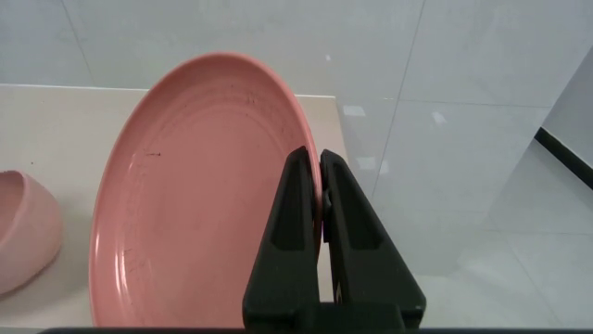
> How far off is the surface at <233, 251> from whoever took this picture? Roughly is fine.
15 centimetres
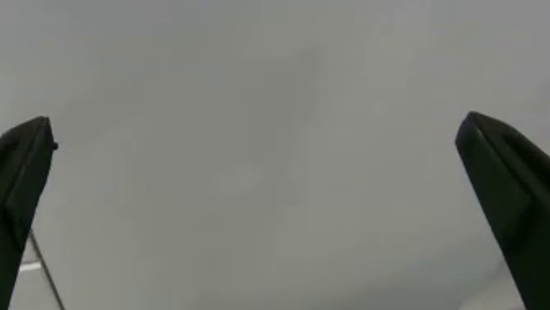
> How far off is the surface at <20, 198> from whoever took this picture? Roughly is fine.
10 centimetres
